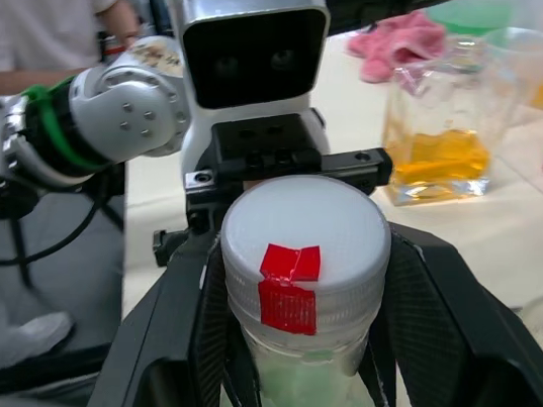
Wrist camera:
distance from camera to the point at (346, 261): 0.077 m.
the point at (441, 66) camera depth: 0.317 m.
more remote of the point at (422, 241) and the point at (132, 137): The point at (132, 137).
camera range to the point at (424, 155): 0.359 m.
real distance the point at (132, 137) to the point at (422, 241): 0.185 m.
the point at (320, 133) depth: 0.143 m.
